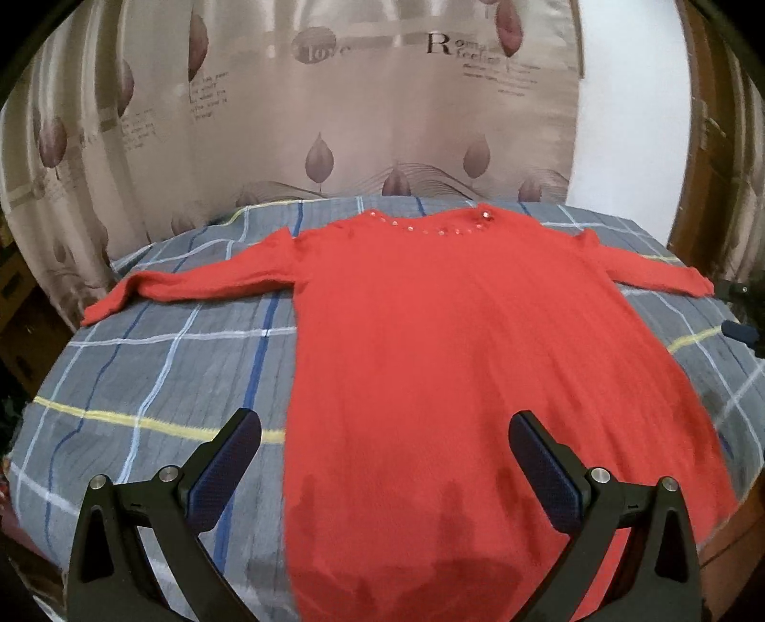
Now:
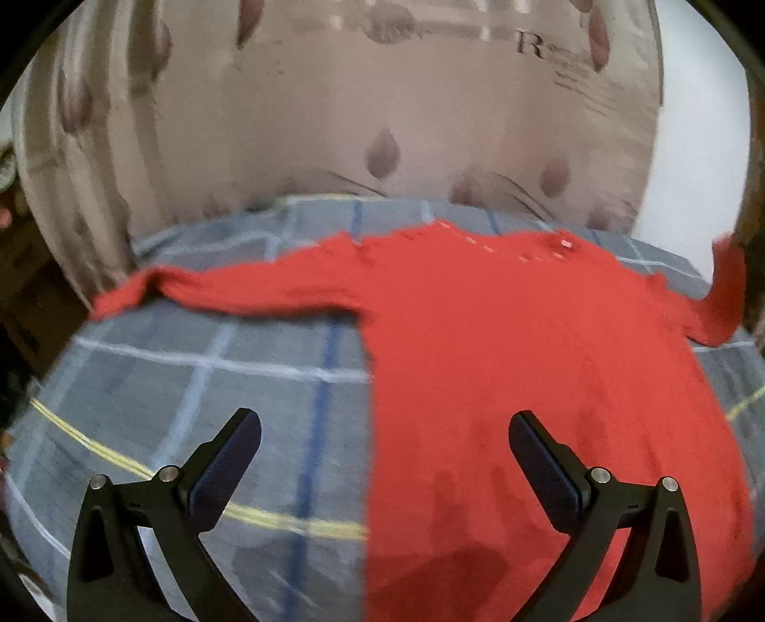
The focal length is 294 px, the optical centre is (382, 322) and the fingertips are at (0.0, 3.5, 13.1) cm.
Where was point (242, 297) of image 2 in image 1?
[205, 287]
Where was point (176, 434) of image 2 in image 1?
[155, 389]
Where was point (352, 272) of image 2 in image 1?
[293, 258]
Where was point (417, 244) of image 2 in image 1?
[347, 231]
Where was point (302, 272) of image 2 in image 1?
[253, 263]
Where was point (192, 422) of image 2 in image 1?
[165, 378]
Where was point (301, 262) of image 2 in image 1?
[252, 256]
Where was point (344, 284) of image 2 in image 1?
[286, 268]
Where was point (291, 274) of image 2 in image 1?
[244, 265]
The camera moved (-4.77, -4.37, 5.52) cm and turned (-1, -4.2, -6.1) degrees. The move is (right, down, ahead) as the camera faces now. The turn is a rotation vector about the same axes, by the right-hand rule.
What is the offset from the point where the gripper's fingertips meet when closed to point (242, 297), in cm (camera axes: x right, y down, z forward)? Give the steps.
In image 1: (205, 287)
Lens distortion: too large to triangulate
Estimated depth ≈ 25.1 cm
Right of the camera ≈ -13.0 cm
Down from the camera ≈ -2.3 cm
From the fingertips = (right, down, depth) - fingertips = (-13.0, -2.3, 25.1) - (0.0, 3.5, 13.1) = (-13.0, -5.8, 12.0) cm
Between the fingers? no
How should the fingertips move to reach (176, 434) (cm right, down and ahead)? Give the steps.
In image 1: (155, 389)
Lens distortion: too large to triangulate
Estimated depth ≈ 15.5 cm
Right of the camera ≈ -14.2 cm
Down from the camera ≈ 7.7 cm
From the fingertips = (right, down, depth) - fingertips = (-14.2, 7.7, 15.5) - (0.0, 3.5, 13.1) = (-14.2, 4.2, 2.4) cm
Between the fingers? no
